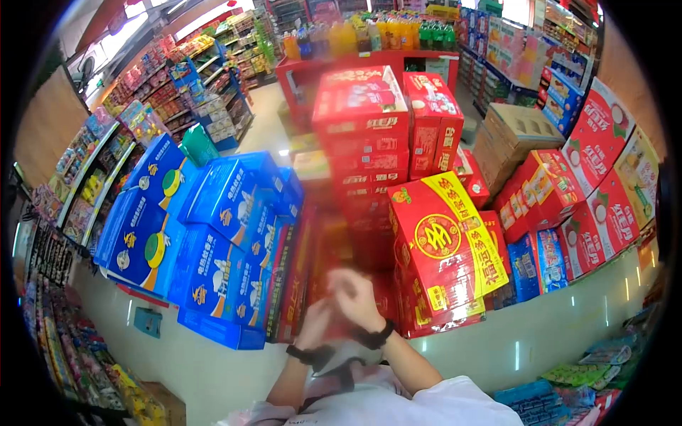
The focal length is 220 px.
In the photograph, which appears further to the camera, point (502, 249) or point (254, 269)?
point (502, 249)

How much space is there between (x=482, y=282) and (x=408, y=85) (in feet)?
1.761

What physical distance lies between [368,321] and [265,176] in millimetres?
344

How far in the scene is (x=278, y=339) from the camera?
41.5 cm

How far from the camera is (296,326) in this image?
1.662 feet

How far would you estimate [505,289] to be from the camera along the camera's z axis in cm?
77.6

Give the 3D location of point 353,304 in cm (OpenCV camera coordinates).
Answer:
(2.2, 16.3, 36.8)

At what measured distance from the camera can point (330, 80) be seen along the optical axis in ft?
1.670

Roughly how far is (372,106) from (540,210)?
0.802 m

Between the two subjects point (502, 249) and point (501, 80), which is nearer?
point (502, 249)

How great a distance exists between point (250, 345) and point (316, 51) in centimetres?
196.2

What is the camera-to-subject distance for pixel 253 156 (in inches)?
15.57

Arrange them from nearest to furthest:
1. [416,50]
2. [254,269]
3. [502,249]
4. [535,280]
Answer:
1. [254,269]
2. [535,280]
3. [502,249]
4. [416,50]

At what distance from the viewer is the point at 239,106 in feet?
8.337

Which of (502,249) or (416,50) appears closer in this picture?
(502,249)

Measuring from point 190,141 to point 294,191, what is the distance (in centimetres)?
28.7

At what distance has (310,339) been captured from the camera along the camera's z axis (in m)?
0.400

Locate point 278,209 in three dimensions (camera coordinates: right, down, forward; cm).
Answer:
(-14.6, -0.9, 49.2)

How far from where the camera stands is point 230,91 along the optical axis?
2.300 metres

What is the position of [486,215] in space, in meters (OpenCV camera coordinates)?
(0.725, 0.010, 0.913)

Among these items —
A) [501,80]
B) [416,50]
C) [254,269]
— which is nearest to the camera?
[254,269]

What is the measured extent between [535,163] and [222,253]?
1.000 metres

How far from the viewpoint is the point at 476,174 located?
3.158 feet
